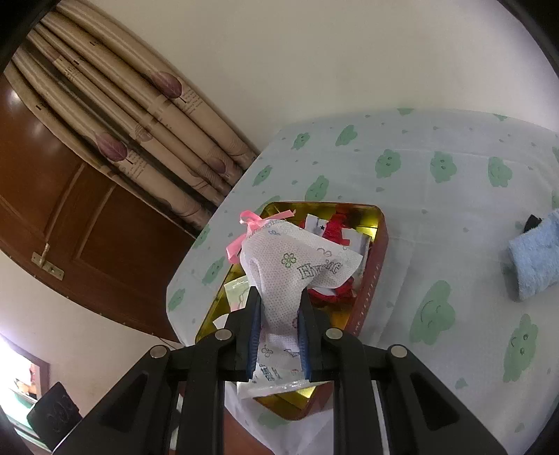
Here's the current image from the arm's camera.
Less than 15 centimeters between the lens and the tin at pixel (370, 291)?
nope
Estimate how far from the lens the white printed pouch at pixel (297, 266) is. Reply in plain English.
I'd say 12.5 centimeters.
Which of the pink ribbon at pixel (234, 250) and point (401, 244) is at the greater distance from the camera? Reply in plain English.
That's point (401, 244).
